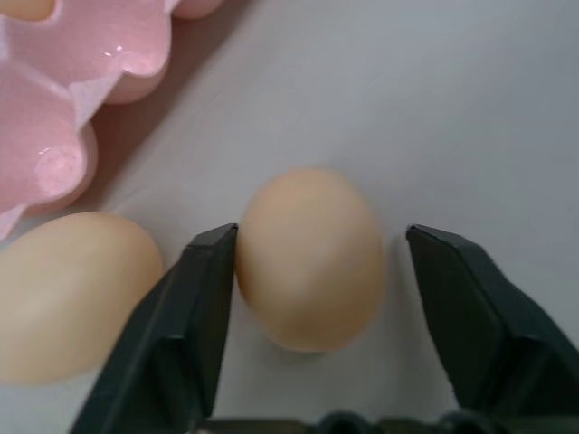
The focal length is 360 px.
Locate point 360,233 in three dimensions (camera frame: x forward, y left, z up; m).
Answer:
(0.086, -0.017, -0.004)

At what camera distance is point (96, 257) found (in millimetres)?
85

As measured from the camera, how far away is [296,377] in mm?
91

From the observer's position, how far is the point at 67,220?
0.296 ft

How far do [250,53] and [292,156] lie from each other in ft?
0.17

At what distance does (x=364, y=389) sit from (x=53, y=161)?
0.373 feet

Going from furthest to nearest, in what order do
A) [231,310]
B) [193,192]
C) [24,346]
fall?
[193,192] → [231,310] → [24,346]

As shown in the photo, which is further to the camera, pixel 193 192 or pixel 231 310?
pixel 193 192

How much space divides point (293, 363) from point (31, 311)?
0.202 ft

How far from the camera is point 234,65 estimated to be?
138 millimetres

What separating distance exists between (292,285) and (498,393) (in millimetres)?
46

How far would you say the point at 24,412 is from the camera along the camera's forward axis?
0.10 m

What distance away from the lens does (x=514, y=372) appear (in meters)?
0.07

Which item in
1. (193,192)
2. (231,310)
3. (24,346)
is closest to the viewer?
(24,346)

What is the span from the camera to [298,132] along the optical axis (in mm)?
125

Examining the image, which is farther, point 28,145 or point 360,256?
point 28,145

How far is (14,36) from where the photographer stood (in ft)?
0.35

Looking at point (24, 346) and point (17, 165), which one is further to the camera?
point (17, 165)

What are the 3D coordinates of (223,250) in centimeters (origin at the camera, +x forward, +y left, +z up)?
(8.8, 1.6, -0.8)

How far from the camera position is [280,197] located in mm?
90

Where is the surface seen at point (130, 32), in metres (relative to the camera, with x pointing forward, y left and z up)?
(0.119, 0.054, 0.063)

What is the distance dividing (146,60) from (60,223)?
61 mm

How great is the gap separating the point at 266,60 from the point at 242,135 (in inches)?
1.36
